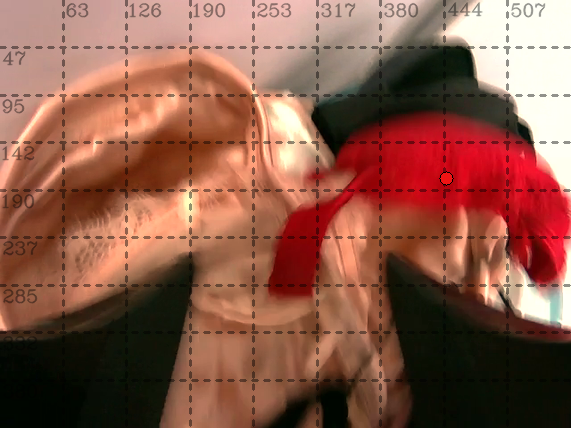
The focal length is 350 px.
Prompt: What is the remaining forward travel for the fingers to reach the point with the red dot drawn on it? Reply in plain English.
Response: 3.7 cm.

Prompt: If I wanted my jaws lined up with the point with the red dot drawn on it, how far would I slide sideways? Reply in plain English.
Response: Approximately 7.5 cm to the right.

